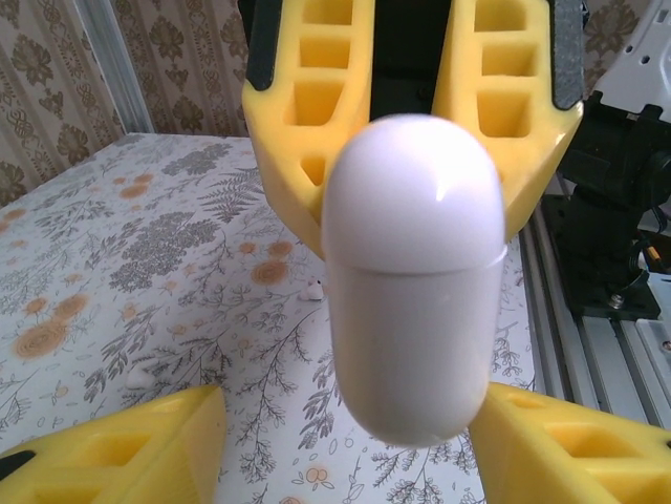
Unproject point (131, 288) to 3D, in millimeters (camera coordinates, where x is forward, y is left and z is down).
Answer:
(427, 218, 37)

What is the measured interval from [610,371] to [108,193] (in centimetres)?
64.9

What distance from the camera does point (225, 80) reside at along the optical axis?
740 mm

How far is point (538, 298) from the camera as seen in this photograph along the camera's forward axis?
1.248ft

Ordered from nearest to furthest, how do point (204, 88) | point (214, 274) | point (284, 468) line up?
point (284, 468), point (214, 274), point (204, 88)

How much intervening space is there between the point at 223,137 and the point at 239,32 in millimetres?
177

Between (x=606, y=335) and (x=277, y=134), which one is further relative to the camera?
(x=606, y=335)

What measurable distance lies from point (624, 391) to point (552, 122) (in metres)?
0.308

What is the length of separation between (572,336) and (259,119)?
13.89 inches

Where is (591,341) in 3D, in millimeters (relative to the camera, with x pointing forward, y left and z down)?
(337, -210, 74)

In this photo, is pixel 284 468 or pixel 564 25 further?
pixel 284 468

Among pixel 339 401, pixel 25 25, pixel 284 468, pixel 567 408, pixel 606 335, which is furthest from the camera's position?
pixel 25 25

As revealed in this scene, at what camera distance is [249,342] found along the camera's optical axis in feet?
1.176

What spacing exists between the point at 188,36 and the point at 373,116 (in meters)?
0.713

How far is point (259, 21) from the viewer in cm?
8.7

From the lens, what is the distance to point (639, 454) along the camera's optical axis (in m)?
0.063

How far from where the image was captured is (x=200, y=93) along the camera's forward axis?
30.31 inches

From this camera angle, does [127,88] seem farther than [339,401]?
Yes

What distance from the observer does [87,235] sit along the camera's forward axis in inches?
20.19

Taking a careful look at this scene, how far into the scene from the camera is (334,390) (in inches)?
12.45

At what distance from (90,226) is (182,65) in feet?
1.239

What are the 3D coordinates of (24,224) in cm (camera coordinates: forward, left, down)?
(54.7, 42.6, -3.8)

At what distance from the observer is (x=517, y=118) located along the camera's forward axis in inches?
3.25
